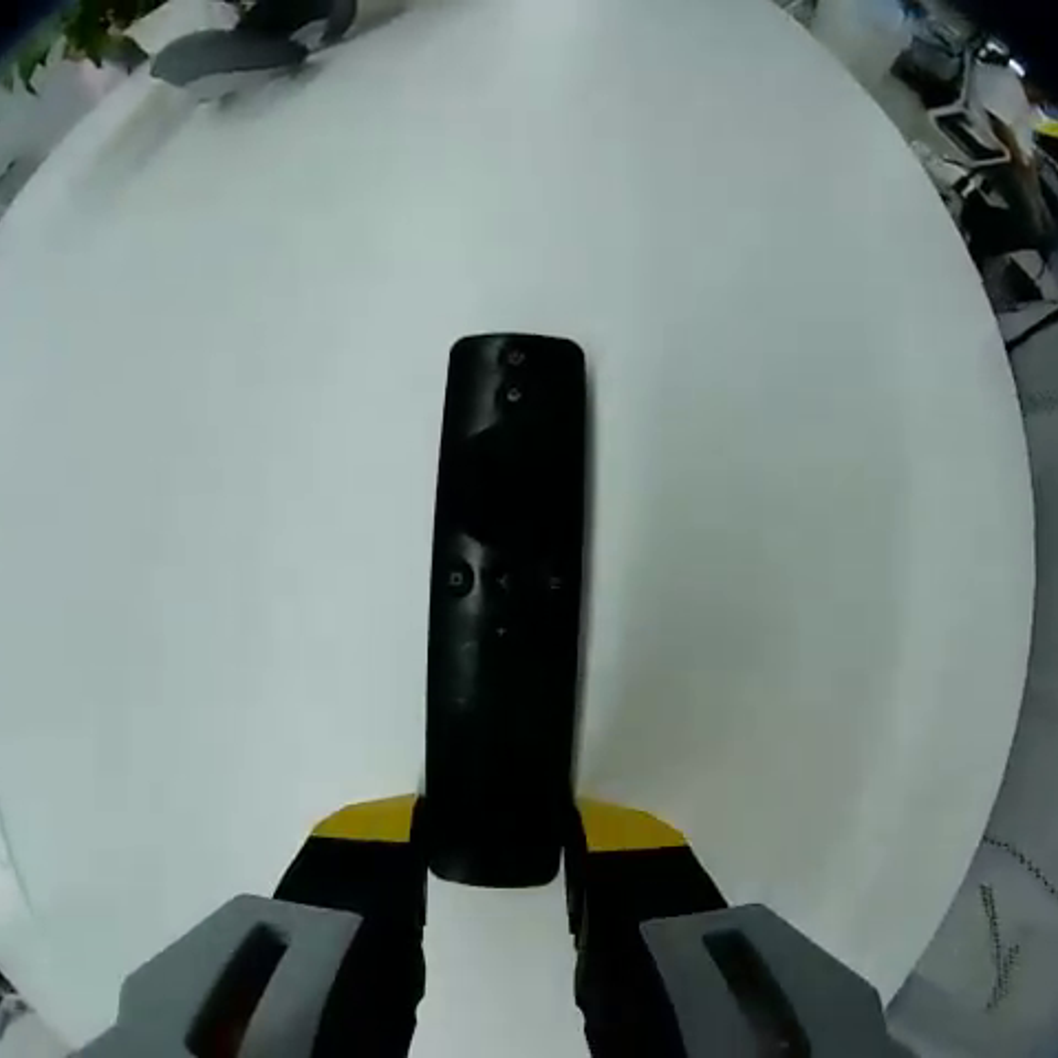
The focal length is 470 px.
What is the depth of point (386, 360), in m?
0.134
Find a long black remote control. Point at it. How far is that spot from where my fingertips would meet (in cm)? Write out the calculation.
Where the fingertips would meet: at (494, 744), depth ~ 12.4 cm
Long black remote control: at (512, 483), depth ~ 11.1 cm
Forward = object depth - fingertip depth = 11.1 - 12.4 = -1.3 cm
Right of the fingertips ~ 0.5 cm
Down from the fingertips ~ -7.0 cm
Straight-line distance = sqrt(forward**2 + right**2 + down**2) = sqrt((-1.3)**2 + 0.5**2 + (-7.0)**2) = 7.1 cm
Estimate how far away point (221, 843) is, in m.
0.129
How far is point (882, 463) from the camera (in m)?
0.124
